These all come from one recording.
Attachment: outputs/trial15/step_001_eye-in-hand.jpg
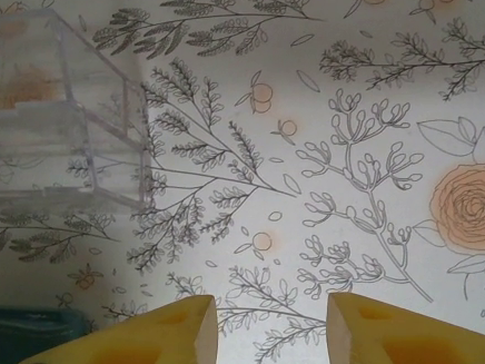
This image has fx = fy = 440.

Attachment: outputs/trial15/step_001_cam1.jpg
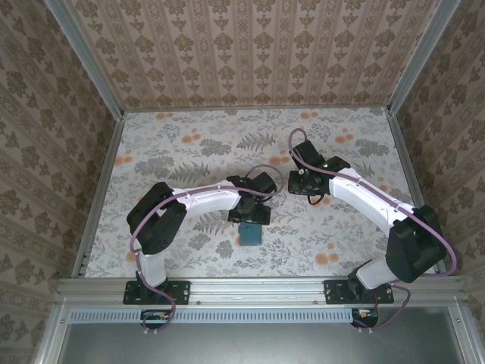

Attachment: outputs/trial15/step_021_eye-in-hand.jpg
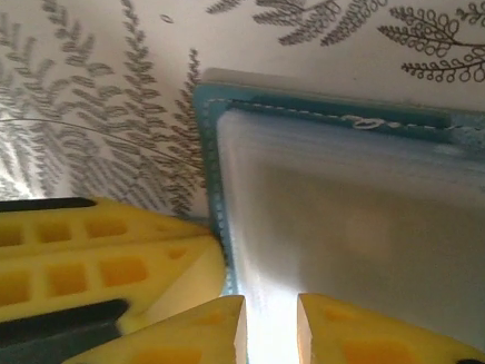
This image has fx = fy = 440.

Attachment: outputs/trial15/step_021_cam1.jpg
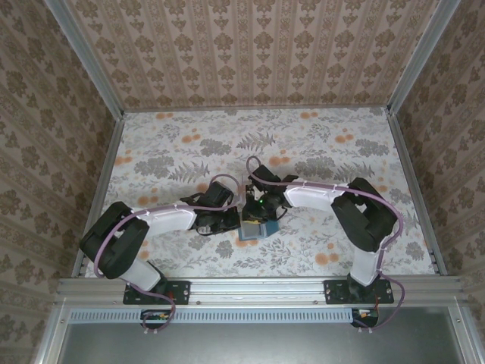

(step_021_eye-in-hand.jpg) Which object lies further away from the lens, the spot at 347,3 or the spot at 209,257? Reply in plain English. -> The spot at 209,257 lies farther out.
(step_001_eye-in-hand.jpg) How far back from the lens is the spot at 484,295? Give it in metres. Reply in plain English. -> Roughly 0.189 m from the viewpoint.
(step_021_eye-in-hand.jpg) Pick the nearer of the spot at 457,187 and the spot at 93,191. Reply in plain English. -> The spot at 457,187 is nearer the lens.
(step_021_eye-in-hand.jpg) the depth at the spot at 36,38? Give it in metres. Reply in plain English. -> I'd estimate 0.138 m.
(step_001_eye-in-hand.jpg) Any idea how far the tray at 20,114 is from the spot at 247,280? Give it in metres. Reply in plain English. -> That's roughly 0.143 m.
